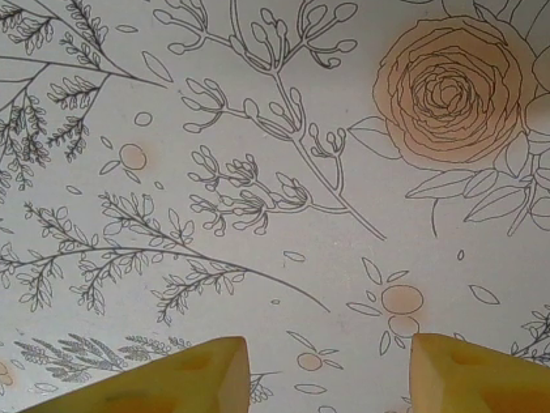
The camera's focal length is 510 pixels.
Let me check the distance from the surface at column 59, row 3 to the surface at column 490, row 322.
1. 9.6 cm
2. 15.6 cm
2

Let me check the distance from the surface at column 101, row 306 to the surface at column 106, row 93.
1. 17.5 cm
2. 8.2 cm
2

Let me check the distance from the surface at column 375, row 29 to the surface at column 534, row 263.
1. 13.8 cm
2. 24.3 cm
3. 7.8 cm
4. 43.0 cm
3

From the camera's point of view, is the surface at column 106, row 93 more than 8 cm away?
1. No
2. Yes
2

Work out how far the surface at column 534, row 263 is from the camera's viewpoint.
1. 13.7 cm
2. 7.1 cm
1

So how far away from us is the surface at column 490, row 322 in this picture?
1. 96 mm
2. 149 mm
2

